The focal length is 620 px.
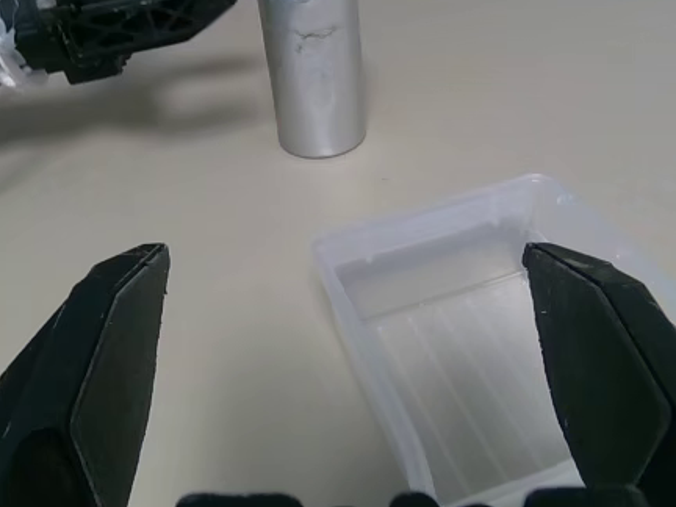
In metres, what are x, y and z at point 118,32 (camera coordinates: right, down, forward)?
(-0.110, -0.111, 0.297)

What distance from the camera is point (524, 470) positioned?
0.21 m

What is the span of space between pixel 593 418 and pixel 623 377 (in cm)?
1.1

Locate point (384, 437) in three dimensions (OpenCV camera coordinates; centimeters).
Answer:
(1.6, 6.6, 22.5)

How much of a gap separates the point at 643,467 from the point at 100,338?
77 mm

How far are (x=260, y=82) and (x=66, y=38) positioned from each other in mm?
170

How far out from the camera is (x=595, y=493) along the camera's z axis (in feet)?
0.21

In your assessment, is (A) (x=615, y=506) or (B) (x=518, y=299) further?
(B) (x=518, y=299)

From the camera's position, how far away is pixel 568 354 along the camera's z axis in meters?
0.11

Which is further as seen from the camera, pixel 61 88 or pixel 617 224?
pixel 61 88

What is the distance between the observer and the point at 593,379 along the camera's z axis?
10.0 cm

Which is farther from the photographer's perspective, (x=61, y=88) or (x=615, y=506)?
(x=61, y=88)

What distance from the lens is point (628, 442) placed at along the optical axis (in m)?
0.09

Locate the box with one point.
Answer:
(493, 324)

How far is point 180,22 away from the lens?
11.95 inches

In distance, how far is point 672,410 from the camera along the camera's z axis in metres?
0.08

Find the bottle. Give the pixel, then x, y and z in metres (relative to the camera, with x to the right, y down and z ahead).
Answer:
[313, 49], at (-0.013, -0.104, 0.311)

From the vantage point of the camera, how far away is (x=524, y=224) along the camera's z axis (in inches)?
10.66

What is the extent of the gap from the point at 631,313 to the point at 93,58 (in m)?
0.29
